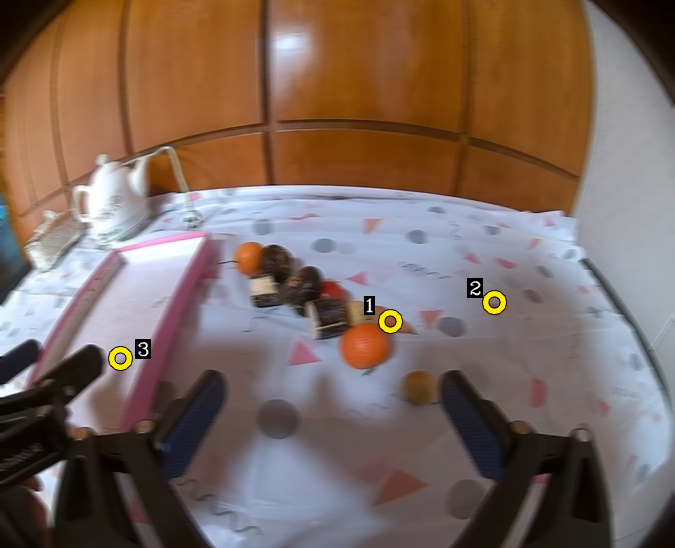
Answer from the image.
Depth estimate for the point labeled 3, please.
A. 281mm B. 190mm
B. 190mm
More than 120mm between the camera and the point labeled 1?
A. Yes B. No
A. Yes
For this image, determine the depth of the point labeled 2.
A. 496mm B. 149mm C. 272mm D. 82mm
C. 272mm
